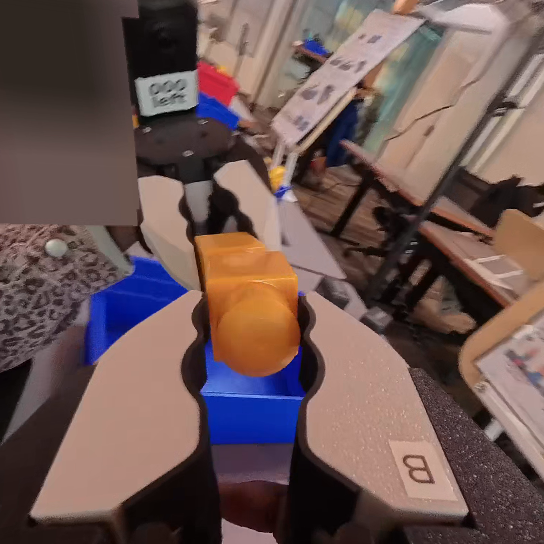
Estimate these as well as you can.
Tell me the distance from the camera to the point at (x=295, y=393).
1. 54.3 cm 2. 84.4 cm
1. 54.3 cm
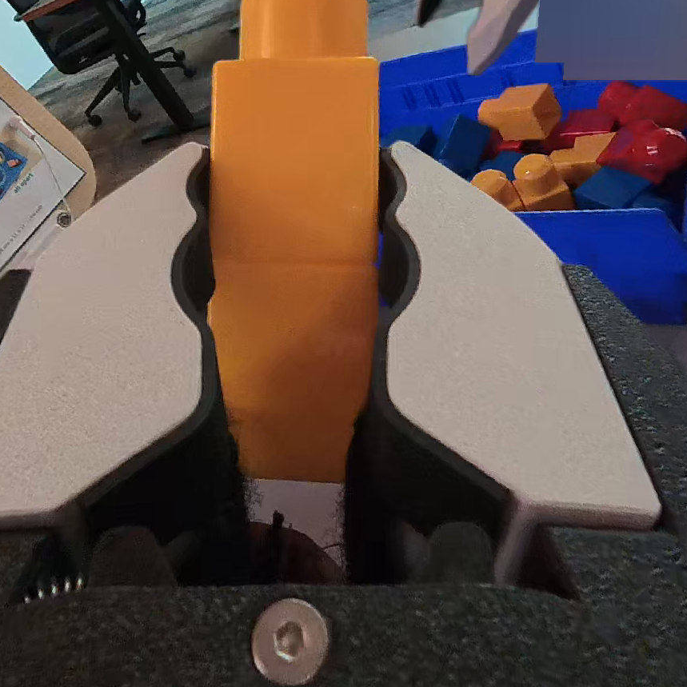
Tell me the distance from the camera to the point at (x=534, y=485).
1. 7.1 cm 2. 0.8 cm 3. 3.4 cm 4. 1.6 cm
1. 7.1 cm
